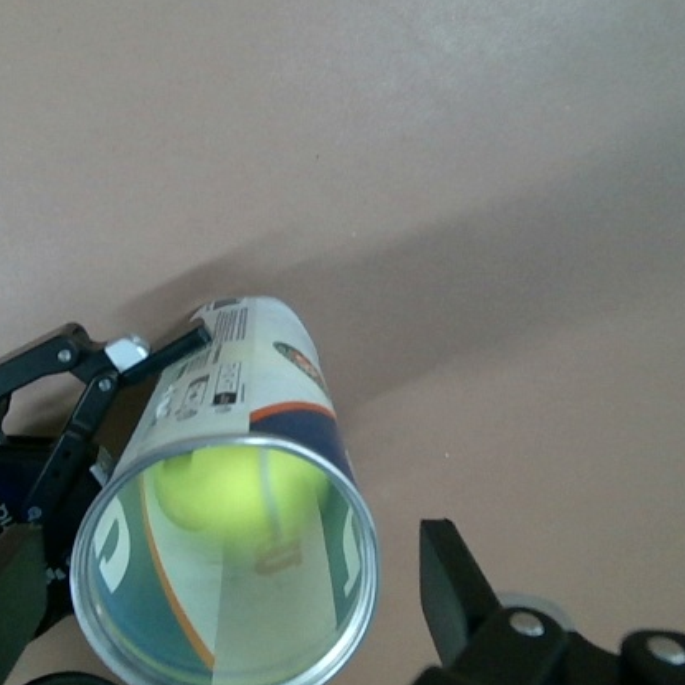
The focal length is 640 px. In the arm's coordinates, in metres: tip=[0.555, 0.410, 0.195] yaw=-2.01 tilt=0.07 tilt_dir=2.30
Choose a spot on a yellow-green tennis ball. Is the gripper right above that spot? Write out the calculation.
Yellow-green tennis ball: at (235, 494)
Where the gripper would land: (261, 346)
Gap right in the picture ≈ -0.005 m
Gap up in the picture ≈ -0.023 m
Picture right, in the arm's axes = (cos(yaw), sin(yaw)) = (cos(-2.01), sin(-2.01)) = (-0.425, -0.905)
Picture up, in the arm's axes = (-sin(yaw), cos(yaw)) = (0.905, -0.425)
Move = gap right × picture right + gap up × picture up = -0.005 × (-0.425, -0.905) + (-0.023) × (0.905, -0.425) = (-0.019, 0.014) m
New position = tip + move = (0.555, 0.410) + (-0.019, 0.014) = (0.536, 0.424) m
Distance to move = √((-0.019)² + 0.014²) = 0.024 m
Lined up (within 0.02 m)? 0.024 ≥ 0.02, so no
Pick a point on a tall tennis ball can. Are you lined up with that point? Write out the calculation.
Tall tennis ball can: at (225, 552)
Where the gripper would land: (261, 346)
Gap right in the picture ≈ -0.008 m
Gap up in the picture ≈ -0.038 m
Picture right, in the arm's axes = (cos(yaw), sin(yaw)) = (cos(-2.01), sin(-2.01)) = (-0.425, -0.905)
Picture up, in the arm's axes = (-sin(yaw), cos(yaw)) = (0.905, -0.425)
Move = gap right × picture right + gap up × picture up = -0.008 × (-0.425, -0.905) + (-0.038) × (0.905, -0.425) = (-0.031, 0.023) m
New position = tip + move = (0.555, 0.410) + (-0.031, 0.023) = (0.524, 0.433) m
Distance to move = √((-0.031)² + 0.023²) = 0.039 m
Lined up (within 0.02 m)? 0.039 ≥ 0.02, so no
